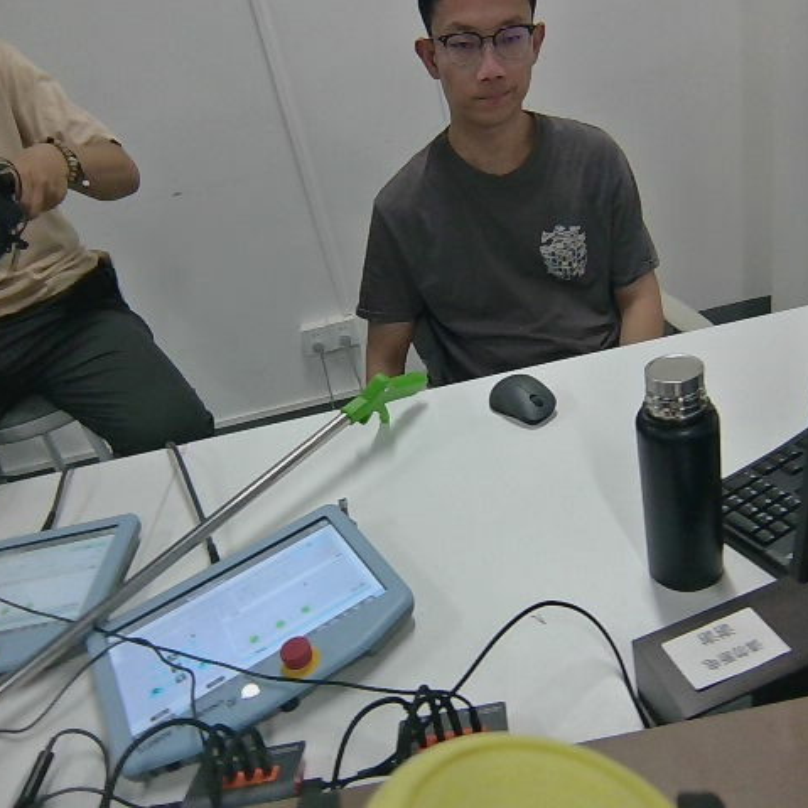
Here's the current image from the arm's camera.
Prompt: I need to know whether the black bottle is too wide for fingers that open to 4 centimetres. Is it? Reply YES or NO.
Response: YES

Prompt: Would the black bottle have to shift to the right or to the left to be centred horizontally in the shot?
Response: left

